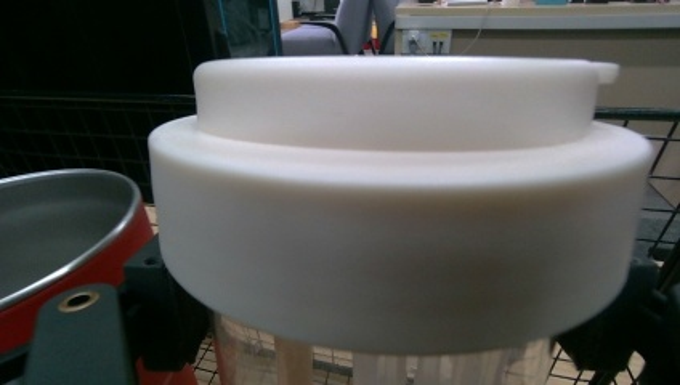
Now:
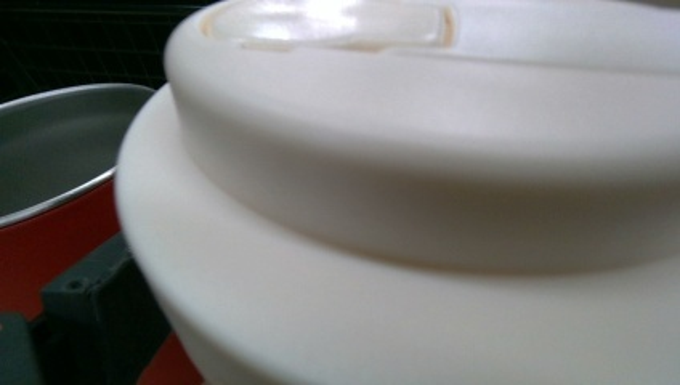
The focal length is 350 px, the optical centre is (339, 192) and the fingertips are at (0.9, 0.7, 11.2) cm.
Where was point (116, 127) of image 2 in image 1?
[97, 212]
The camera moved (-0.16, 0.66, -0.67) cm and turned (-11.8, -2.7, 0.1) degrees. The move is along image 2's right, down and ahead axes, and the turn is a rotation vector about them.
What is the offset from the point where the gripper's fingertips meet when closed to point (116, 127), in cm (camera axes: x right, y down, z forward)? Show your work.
Match in image 1: (97, 212)
Lens distortion: small
Corrected for the turn = (97, 212) rotated by (11.8, 2.7, -0.1) degrees = (119, 140)
Parallax in y = 140 - 127 = 13 px
Pixels from centre = 140 - 192 = -52 px
Depth = (focal length × move down - pixels from centre × move ahead) / parallax = (350 × 0.66 - (-52) × (-0.67)) / 13 = (231 - 34.84) / 13 = 196.16 / 13 = 15.1 cm
Right of the camera = (x - centre x) × depth / focal length = (116 - 339) × 15.1 / 350 = -9.6 cm
Down from the camera = (y - centre y) × depth / focal length = (127 - 192) × 15.1 / 350 = -2.8 cm
Offset = (right, down, depth) - fingertips = (-9.6, -2.8, 15.1) - (0.9, 0.7, 11.2) = (-10.5, -3.5, 3.9) cm
Would the fingertips close on that exact spot? no
